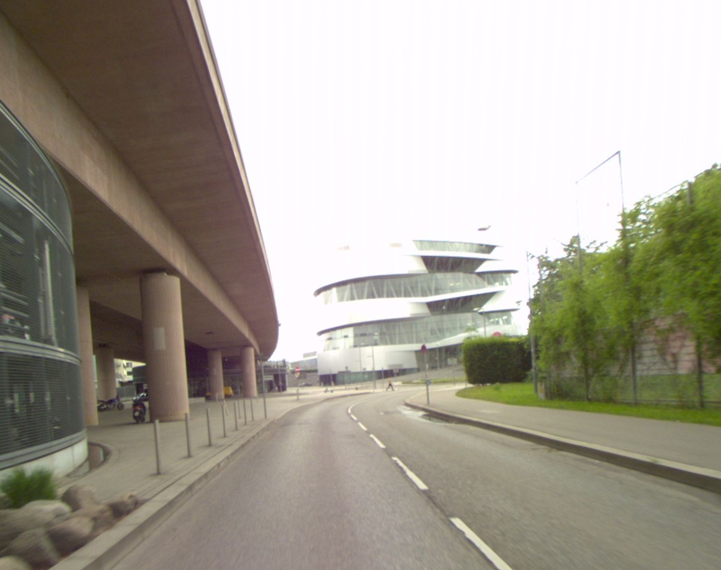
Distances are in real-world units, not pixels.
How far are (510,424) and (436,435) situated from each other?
2248 millimetres

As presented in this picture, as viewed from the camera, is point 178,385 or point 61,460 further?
point 178,385

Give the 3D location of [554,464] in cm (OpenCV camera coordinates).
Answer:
(360, 337, 930)

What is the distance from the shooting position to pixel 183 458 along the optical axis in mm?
10596

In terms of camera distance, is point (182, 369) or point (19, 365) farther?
point (182, 369)

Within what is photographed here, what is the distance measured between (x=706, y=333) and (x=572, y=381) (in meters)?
7.66

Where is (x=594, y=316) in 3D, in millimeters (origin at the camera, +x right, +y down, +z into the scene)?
(7985, 1209, 18374)

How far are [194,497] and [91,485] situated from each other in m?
2.64

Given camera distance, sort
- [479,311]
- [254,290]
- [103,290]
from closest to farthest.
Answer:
[103,290] → [254,290] → [479,311]

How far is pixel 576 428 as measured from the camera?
1302 cm

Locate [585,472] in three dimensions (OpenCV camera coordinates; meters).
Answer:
(3.80, 3.20, 8.47)

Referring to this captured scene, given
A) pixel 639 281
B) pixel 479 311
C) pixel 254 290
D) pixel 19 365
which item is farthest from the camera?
pixel 479 311

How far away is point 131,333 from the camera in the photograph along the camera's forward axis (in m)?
62.4

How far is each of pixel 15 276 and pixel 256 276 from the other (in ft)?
108

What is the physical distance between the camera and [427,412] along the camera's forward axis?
22337 millimetres

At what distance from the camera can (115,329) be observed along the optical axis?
185ft

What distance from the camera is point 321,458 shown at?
10.4 metres

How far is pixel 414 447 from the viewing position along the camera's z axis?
482 inches

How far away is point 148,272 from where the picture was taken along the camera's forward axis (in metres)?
25.4

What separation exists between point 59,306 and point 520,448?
1064 centimetres

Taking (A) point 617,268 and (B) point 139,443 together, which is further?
(A) point 617,268

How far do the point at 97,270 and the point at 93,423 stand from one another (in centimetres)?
763

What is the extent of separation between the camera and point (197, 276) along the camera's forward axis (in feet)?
100
